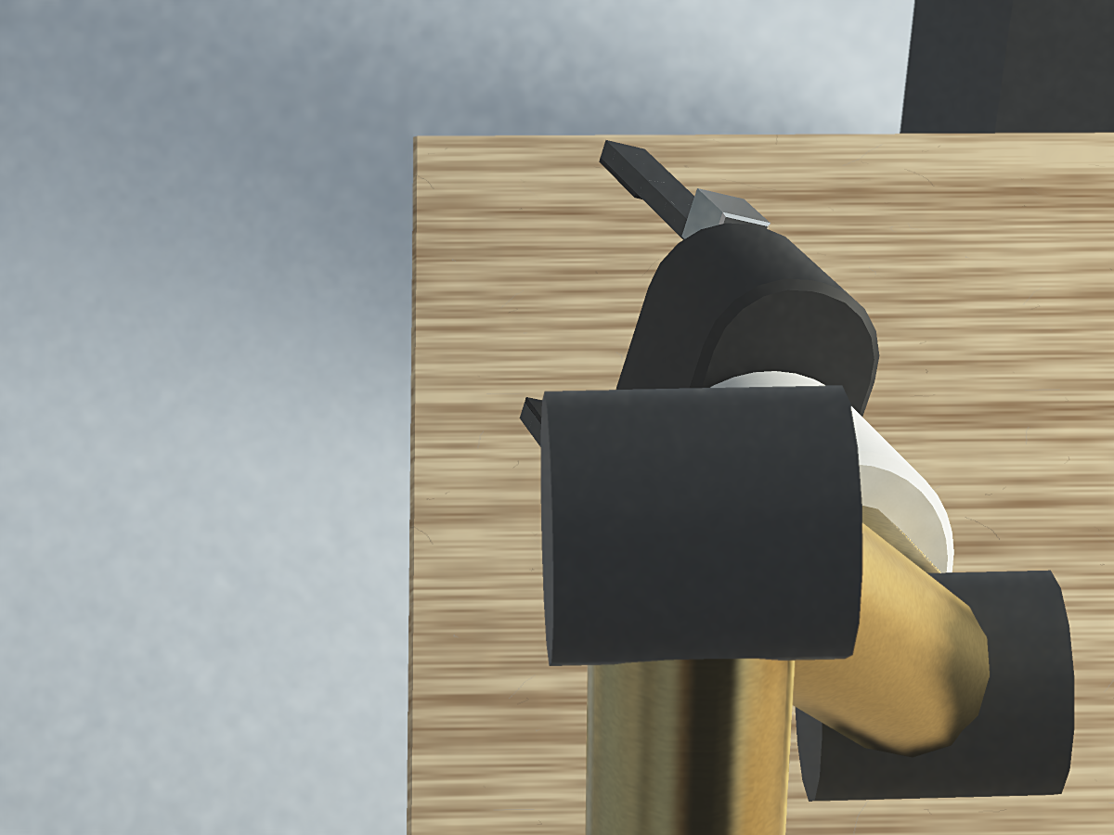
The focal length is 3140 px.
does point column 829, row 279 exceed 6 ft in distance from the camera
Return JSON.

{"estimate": false}

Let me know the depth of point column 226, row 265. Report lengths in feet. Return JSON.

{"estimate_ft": 8.3}

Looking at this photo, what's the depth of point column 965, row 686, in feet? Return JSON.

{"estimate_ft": 2.5}

